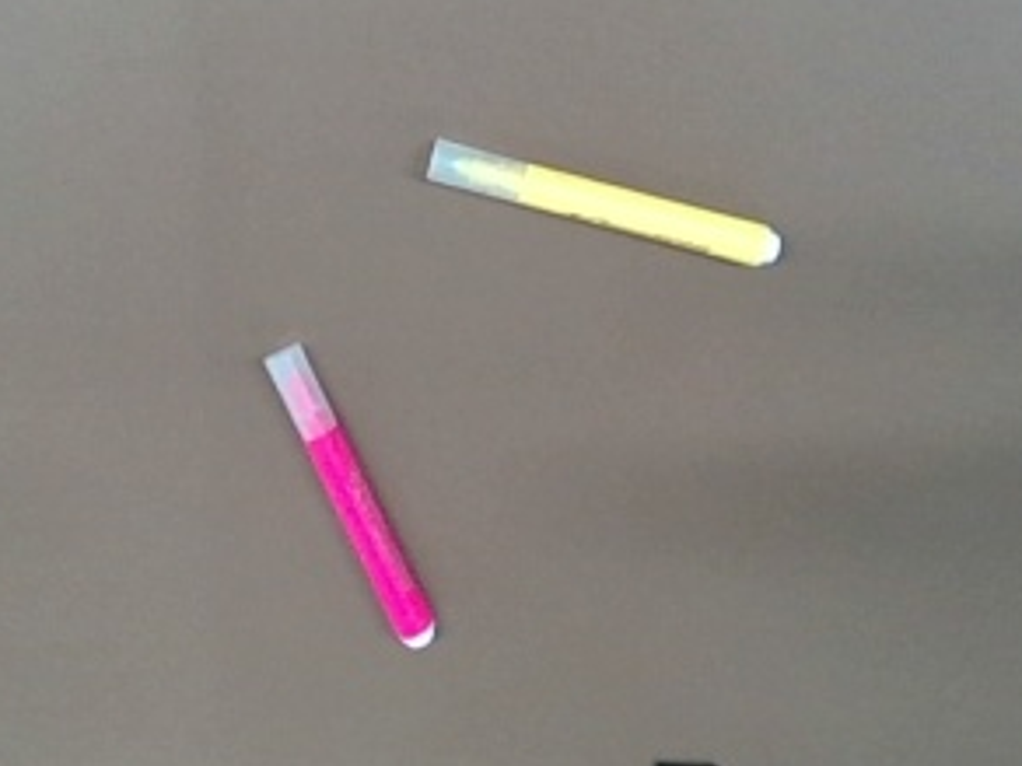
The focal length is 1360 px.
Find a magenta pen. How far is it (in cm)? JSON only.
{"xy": [351, 498], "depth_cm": 53.2}
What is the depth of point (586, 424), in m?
0.525
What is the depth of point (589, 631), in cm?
54.5
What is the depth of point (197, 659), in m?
0.560
